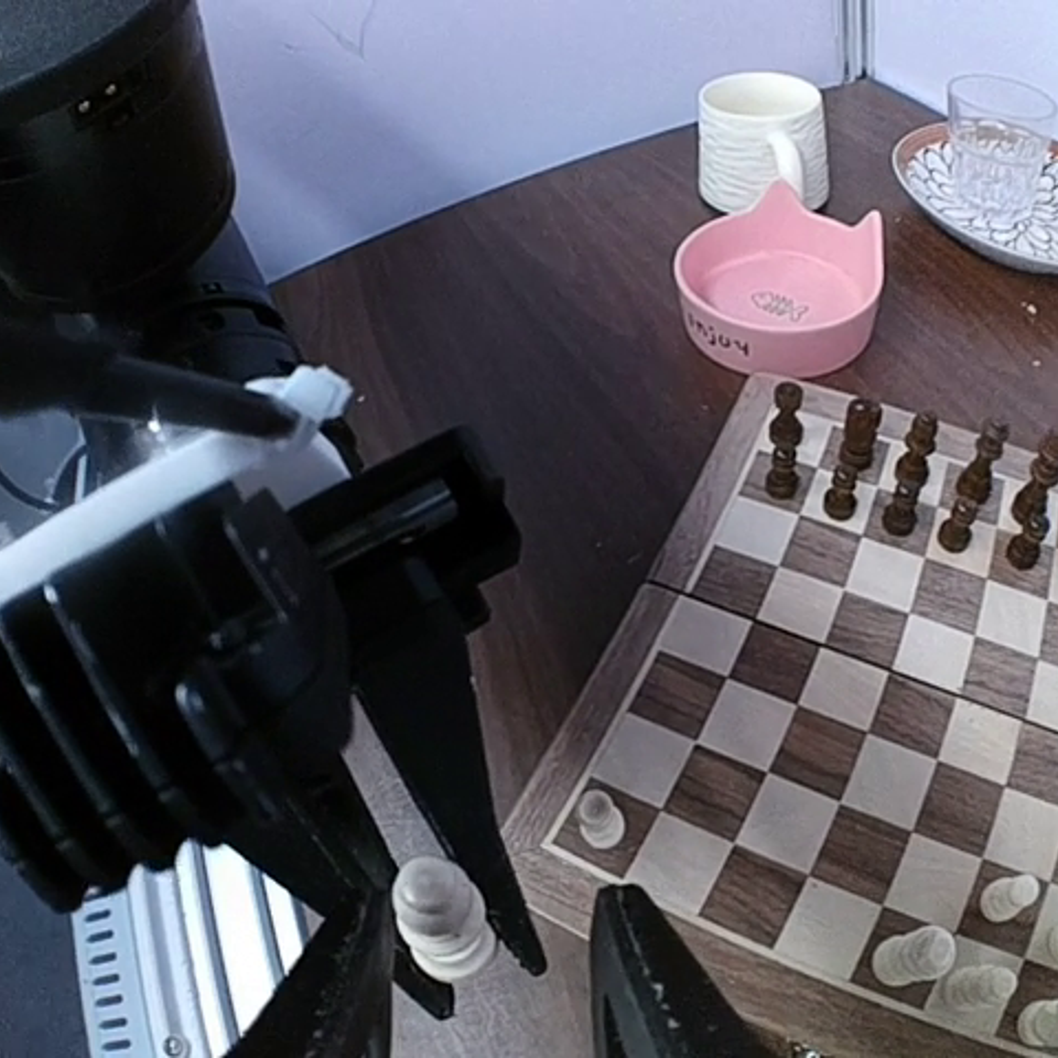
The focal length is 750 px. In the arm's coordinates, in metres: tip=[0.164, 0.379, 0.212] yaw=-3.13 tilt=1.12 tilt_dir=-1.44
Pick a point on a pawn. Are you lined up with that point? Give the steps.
Pawn: pixel (441, 924)
Spot straight below the gripper: (492, 923)
Offset right in the image ≈ -0.012 m
Offset up in the image ≈ 0.003 m
Image right, in the arm's axes = (cos(yaw), sin(yaw)) = (cos(-3.13), sin(-3.13)) = (-1.000, -0.012)
Image up, in the arm's axes = (-sin(yaw), cos(yaw)) = (0.012, -1.000)
Move = offset right * image right + offset up * image up = -0.012 * (-1.000, -0.012) + 0.003 * (0.012, -1.000) = (0.012, -0.003) m
Goal = tip + move = (0.164, 0.379) + (0.012, -0.003) = (0.176, 0.376) m
Distance to move = sqrt(0.012^2 + (-0.003)^2) = 0.012 m
Lined up (within 0.02 m)? 0.012 < 0.02, so yes
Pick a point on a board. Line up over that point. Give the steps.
Board: pixel (854, 726)
Spot straight below the gripper: (492, 923)
Offset right in the image ≈ 0.101 m
Offset up in the image ≈ 0.086 m
Image right, in the arm's axes = (cos(yaw), sin(yaw)) = (cos(-3.13), sin(-3.13)) = (-1.000, -0.012)
Image up, in the arm's axes = (-sin(yaw), cos(yaw)) = (0.012, -1.000)
Move = offset right * image right + offset up * image up = 0.101 * (-1.000, -0.012) + 0.086 * (0.012, -1.000) = (-0.100, -0.087) m
Goal = tip + move = (0.164, 0.379) + (-0.100, -0.087) = (0.064, 0.292) m
Distance to move = sqrt((-0.100)^2 + (-0.087)^2) = 0.133 m
Already lined up (within 0.02 m)? 0.133 >= 0.02, so no
